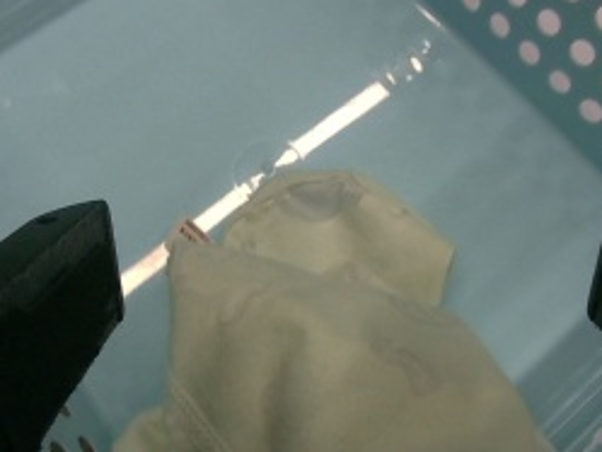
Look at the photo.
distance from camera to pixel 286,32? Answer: 0.217 m
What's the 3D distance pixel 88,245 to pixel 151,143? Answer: 0.127 m
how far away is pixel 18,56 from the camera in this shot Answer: 0.220 m
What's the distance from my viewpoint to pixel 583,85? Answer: 0.175 m
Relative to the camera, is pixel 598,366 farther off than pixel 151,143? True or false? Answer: false
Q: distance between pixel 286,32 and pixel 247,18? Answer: 0.018 m
